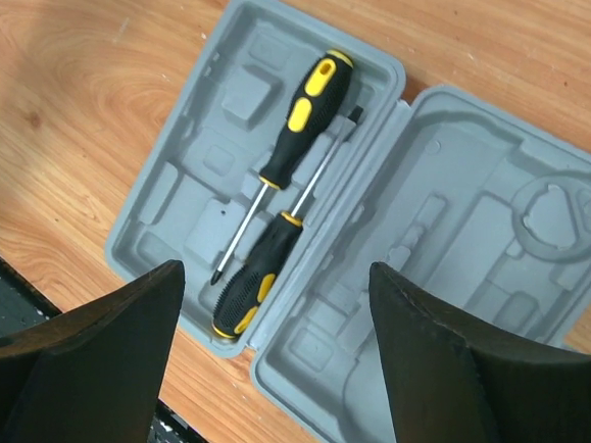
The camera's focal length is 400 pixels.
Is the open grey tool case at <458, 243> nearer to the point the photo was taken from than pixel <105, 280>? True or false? True.
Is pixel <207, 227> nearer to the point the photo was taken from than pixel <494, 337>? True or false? False.
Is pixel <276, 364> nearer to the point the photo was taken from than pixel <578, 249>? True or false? False.
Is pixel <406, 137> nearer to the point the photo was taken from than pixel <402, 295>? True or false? False.
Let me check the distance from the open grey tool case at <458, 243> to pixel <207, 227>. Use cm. About 14.8 cm apart.
